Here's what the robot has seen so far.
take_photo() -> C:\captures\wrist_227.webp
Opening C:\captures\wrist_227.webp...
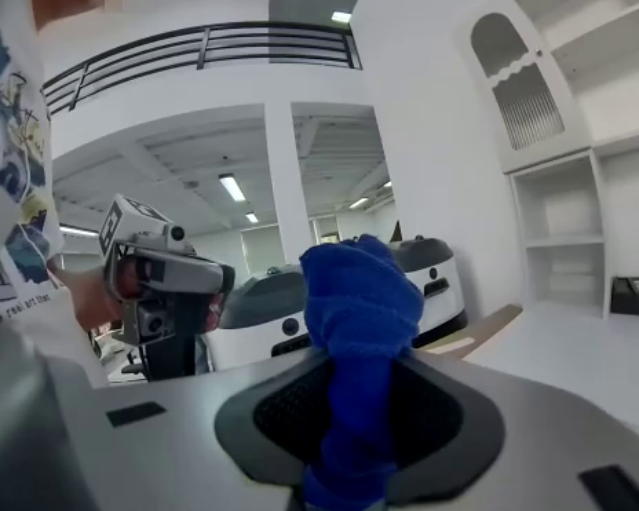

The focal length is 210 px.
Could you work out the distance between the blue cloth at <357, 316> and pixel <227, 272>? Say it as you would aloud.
fifteen centimetres
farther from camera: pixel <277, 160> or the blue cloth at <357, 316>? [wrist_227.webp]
pixel <277, 160>
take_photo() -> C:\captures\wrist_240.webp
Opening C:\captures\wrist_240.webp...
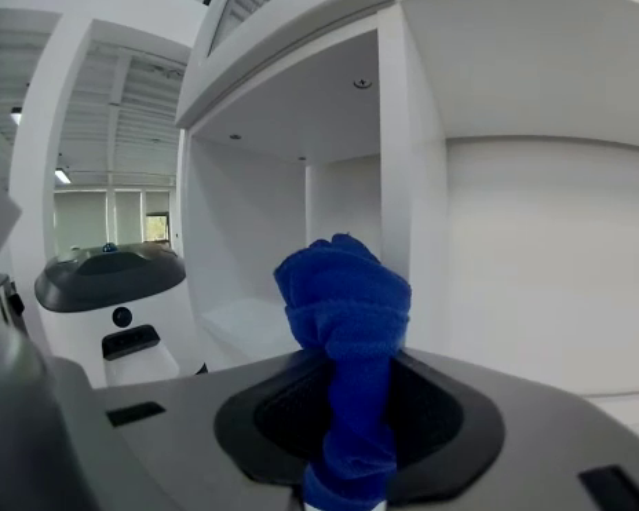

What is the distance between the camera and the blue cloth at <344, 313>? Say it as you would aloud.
nine centimetres
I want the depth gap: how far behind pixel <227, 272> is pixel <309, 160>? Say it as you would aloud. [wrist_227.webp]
two hundred eighty-four centimetres
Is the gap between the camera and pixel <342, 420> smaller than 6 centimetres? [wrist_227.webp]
no
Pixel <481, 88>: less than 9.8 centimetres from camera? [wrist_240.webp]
no
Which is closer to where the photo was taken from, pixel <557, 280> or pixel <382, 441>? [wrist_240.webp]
pixel <382, 441>
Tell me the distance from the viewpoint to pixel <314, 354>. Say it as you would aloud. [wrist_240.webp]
nine centimetres
